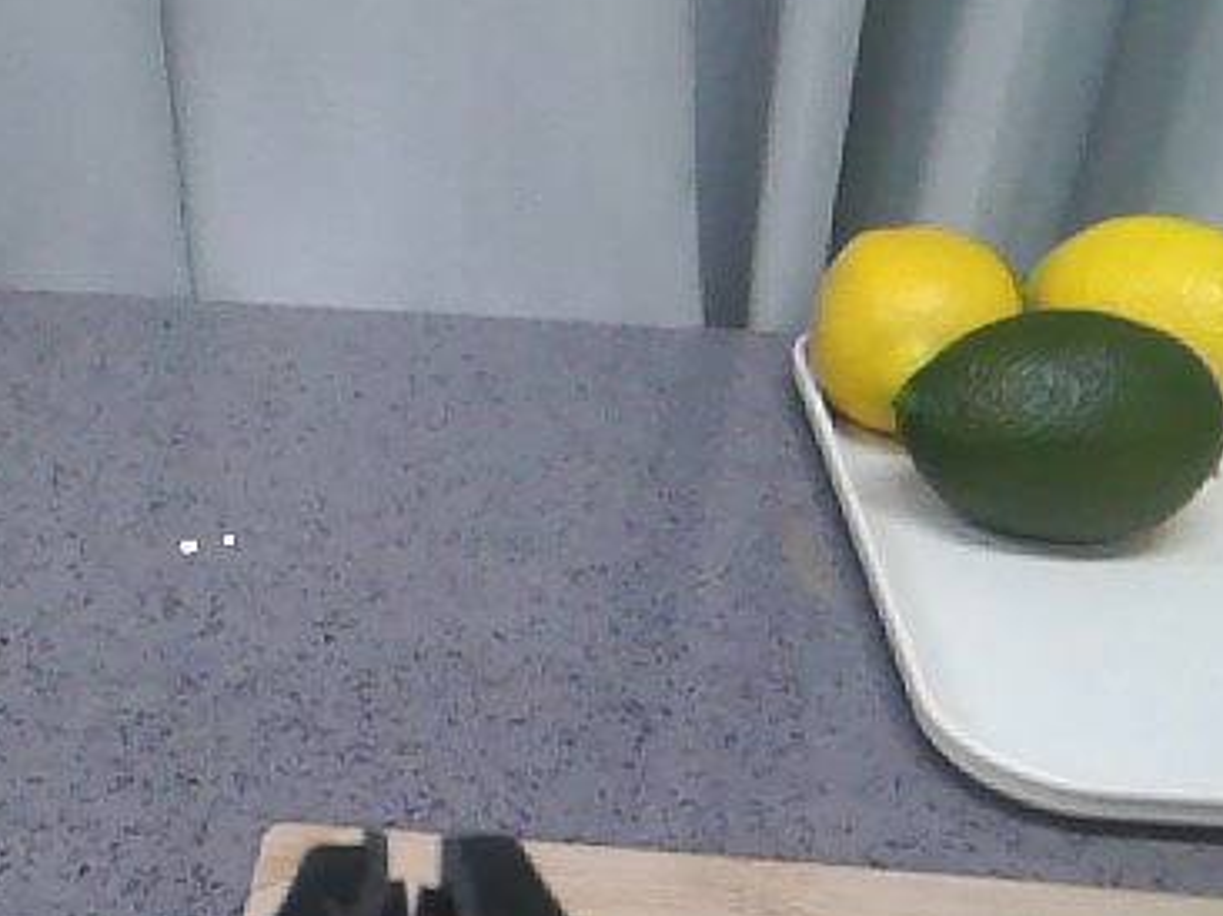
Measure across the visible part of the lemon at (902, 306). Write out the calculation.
Real size ~ 6.3 cm
Edge pixels: (823, 386), (972, 237)
Size in pixels = sqrt((972 - 823)**2 + (386 - 237)**2) = 211 px
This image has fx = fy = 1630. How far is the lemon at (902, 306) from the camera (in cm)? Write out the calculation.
Distance = focal length * real size / size in pixels = 1630 * 6.3 / 211 = 48.7 cm
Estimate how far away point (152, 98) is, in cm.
55.8
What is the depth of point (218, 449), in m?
0.502
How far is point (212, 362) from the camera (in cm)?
55.6
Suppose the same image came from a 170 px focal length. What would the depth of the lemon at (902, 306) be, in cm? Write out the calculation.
Distance = focal length * real size / size in pixels = 170 * 6.3 / 211 = 5.1 cm
